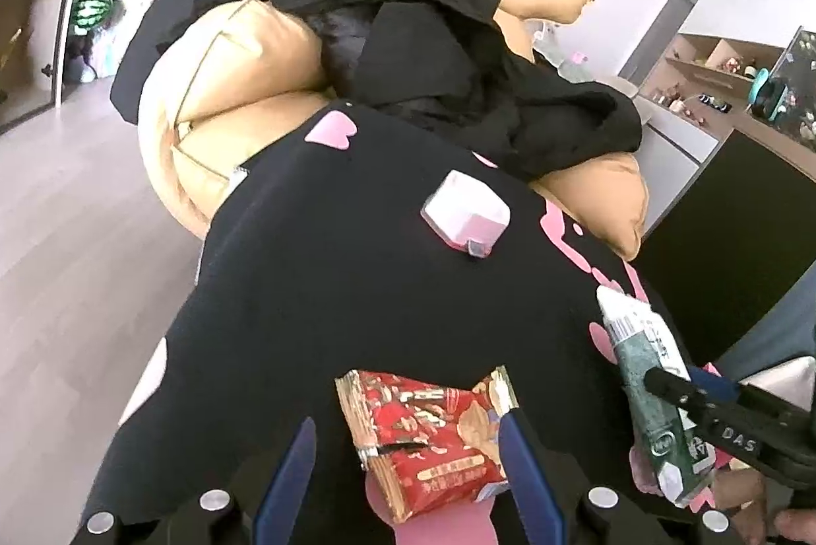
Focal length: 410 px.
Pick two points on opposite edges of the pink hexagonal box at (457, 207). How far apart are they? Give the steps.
Actual span: about 6.0 cm
Edges: (436, 190), (497, 240)
Span in pixels = sqrt((497 - 436)^2 + (240 - 190)^2) = 79 px
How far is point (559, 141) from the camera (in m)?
0.53
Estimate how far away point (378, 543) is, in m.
0.14
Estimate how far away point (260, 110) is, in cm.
39.8
